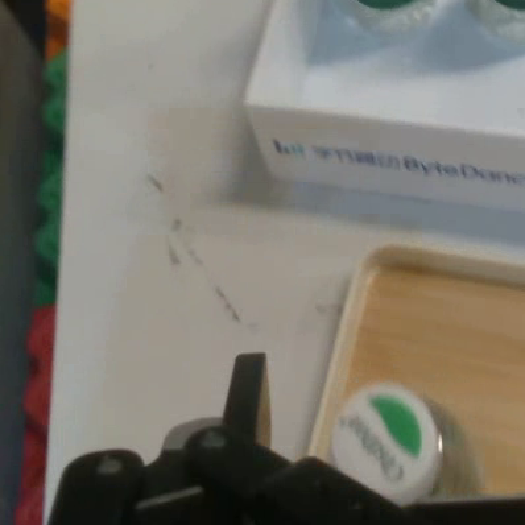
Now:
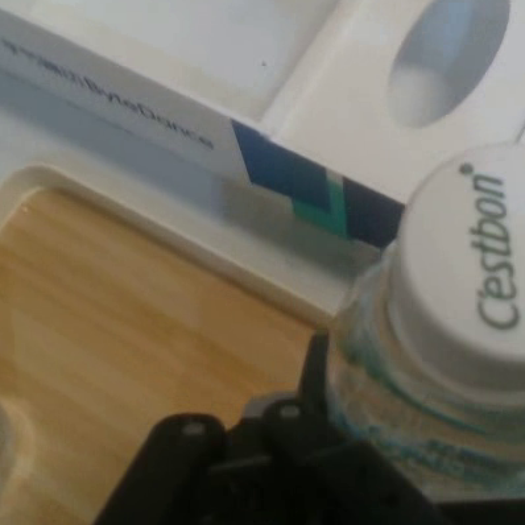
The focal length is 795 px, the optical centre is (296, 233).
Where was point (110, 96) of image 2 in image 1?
[427, 168]
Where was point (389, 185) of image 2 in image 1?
out of view
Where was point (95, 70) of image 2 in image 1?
[426, 148]
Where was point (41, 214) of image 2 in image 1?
[390, 291]
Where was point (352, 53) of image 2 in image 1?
out of view
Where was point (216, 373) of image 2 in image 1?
out of view
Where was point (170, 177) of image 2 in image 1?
[485, 228]
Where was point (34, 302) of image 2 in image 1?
[422, 367]
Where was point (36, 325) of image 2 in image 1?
[433, 386]
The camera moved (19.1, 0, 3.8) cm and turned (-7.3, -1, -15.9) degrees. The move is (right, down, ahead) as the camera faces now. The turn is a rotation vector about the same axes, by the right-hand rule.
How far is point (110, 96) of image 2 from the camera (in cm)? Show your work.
Match in image 1: (427, 168)
Lens distortion: small
Without the rotation = (427, 168) rotated by (7.3, 1, 15.9) degrees = (471, 107)
Shift in x = 471 - 110 = 361 px
Pixels from centre = 471 - 296 = 175 px
Depth = (focal length · move right - pixels from centre · move ahead) / shift = (795 · 19.1 - 175 · 3.8) / 361 = (15184.5 - 665) / 361 = 14519.5 / 361 = 40.2 cm
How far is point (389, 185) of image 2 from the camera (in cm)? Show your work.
Match in image 1: out of view, so can't triangulate
Depth ≈ 33.3 cm
